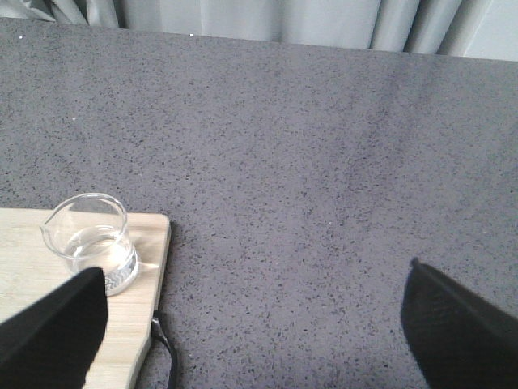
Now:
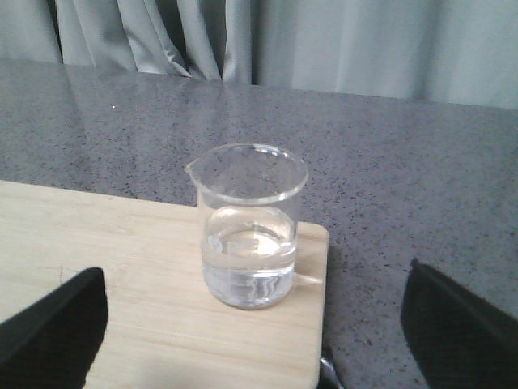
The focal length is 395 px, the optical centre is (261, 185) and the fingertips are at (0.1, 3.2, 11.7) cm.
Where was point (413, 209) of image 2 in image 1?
[242, 179]
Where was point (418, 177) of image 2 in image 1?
[253, 144]
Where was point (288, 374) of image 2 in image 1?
[130, 337]
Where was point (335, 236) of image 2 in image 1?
[181, 214]
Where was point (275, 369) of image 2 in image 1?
[123, 335]
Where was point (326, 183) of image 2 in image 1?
[180, 159]
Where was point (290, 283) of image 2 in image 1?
[136, 271]
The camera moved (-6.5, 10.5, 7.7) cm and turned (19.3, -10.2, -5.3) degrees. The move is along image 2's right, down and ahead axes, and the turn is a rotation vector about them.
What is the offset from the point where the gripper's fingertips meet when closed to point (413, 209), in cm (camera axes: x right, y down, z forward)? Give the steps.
Match in image 1: (242, 179)
Lens distortion: small
Corrected for the turn = (242, 179) rotated by (-19.3, 10.2, 5.3) degrees = (308, 319)
Disparity in y = 319 − 209 = 110 px
Pixels from centre = 319 − 185 = 134 px
Depth = (focal length × move down − pixels from centre × move ahead) / disparity = (395 × 10.5 − 134 × 7.7) / 110 = (4147.5 − 1031.8) / 110 = 3115.7 / 110 = 28.3 cm
Right of the camera = (x − centre x) × depth / focal length = (413 − 261) × 28.3 / 395 = 10.9 cm
Down from the camera = (y − centre y) × depth / focal length = (209 − 185) × 28.3 / 395 = 1.7 cm
From the fingertips = (right, down, depth) − fingertips = (10.9, 1.7, 28.3) − (0.1, 3.2, 11.7) = (10.8, -1.5, 16.6) cm
Would closing now pinch that exact spot? no
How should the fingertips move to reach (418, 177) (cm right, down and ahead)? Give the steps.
Match in image 1: (253, 144)
Lens distortion: small
Corrected for the turn = (253, 144) rotated by (-19.3, 10.2, 5.3) degrees = (323, 282)
Disparity in y = 282 − 177 = 105 px
Pixels from centre = 282 − 185 = 97 px
Depth = (focal length × move down − pixels from centre × move ahead) / disparity = (395 × 10.5 − 97 × 7.7) / 105 = (4147.5 − 746.9) / 105 = 3400.6 / 105 = 32.4 cm
Right of the camera ≈ 12.7 cm
Down from the camera ≈ -0.6 cm
From the fingertips = (right, down, depth) − fingertips = (12.7, -0.6, 32.4) − (0.1, 3.2, 11.7) = (12.6, -3.8, 20.7) cm
Would closing now pinch that exact spot? no
